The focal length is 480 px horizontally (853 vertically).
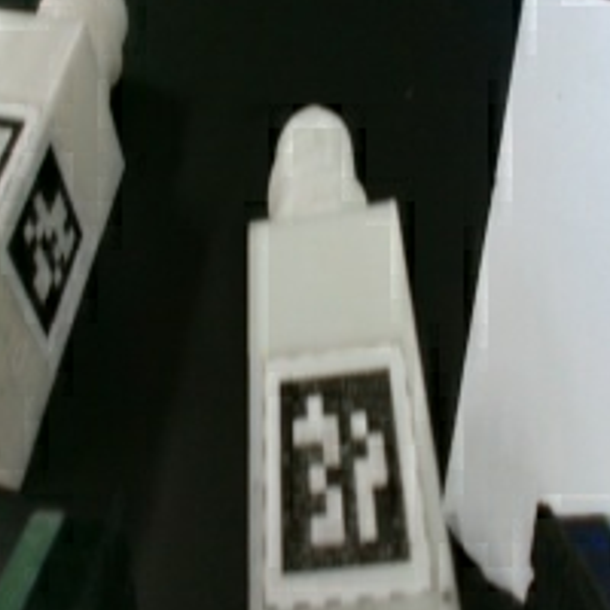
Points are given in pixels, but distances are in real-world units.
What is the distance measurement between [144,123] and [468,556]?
11.8 cm

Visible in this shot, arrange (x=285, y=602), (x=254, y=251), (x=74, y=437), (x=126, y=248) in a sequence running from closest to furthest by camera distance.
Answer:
1. (x=285, y=602)
2. (x=254, y=251)
3. (x=74, y=437)
4. (x=126, y=248)

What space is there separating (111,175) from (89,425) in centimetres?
4.4

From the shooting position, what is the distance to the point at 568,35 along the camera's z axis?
16.1cm

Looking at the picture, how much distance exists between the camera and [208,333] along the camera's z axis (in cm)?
12.5

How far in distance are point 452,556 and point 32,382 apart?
0.323 ft

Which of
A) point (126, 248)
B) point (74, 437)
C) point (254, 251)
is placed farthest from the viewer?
point (126, 248)

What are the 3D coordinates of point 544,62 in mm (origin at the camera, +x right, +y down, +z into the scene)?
(77, -44, 157)

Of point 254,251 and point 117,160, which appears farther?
point 117,160

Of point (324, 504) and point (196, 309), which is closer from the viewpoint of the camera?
point (324, 504)

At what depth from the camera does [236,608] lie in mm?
101

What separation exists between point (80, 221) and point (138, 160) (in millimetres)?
25

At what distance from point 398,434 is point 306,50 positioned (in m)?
0.105

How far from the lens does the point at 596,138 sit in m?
0.143

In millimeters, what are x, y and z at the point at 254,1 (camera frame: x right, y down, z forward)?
(-18, -62, 175)

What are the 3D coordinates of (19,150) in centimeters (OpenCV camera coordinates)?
(-6.5, -2.0, 10.9)

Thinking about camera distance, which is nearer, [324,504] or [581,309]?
[324,504]

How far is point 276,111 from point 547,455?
0.095 m

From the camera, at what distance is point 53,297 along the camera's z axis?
0.392 ft

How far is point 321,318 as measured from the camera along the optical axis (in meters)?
0.089

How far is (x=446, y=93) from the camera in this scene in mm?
154

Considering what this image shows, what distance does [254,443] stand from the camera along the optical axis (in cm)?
8.1

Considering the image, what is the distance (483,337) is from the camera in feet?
0.398
